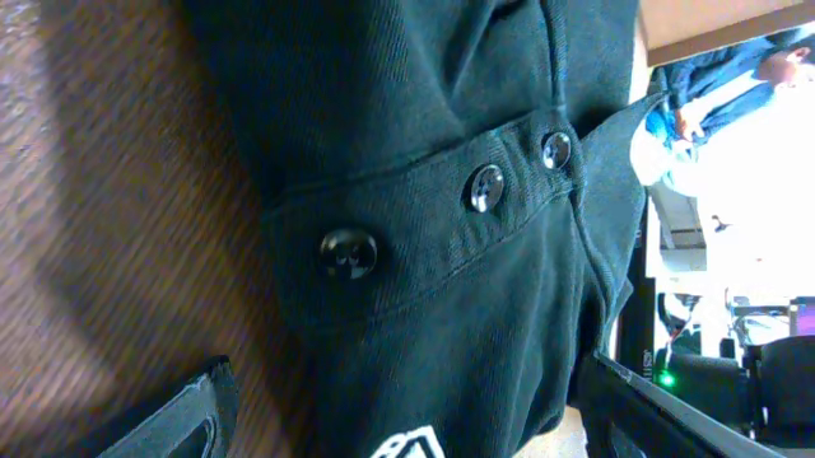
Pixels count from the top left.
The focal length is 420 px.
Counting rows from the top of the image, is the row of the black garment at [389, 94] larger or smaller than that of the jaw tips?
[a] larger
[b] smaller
b
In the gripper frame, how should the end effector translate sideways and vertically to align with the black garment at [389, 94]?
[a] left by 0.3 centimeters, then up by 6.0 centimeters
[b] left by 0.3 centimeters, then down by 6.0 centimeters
a
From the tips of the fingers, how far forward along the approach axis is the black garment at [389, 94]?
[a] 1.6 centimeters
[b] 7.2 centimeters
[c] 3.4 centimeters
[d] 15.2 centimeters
a
